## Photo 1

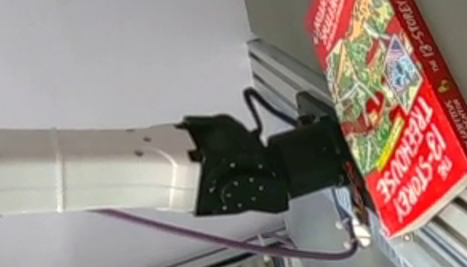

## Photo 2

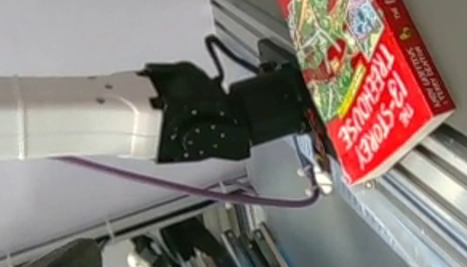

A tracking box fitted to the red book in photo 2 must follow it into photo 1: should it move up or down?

down

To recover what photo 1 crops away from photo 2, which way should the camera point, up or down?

down

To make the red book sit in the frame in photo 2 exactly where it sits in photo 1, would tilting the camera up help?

yes

